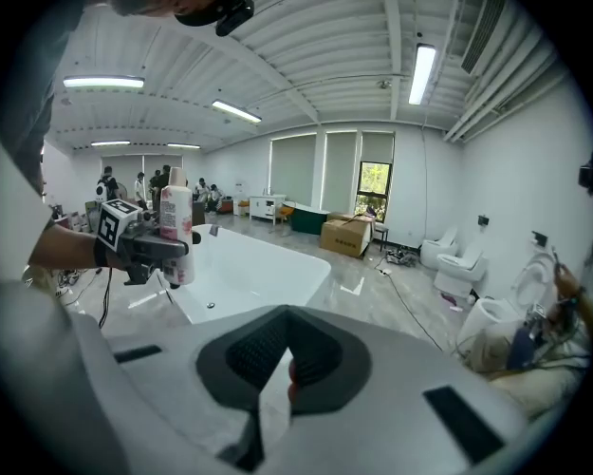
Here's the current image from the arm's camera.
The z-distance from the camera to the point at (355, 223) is 2.06 meters.
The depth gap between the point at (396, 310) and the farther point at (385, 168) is 1.63 meters.
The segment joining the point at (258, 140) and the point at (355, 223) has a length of 3.93 meters.
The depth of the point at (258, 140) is 3.87 meters.
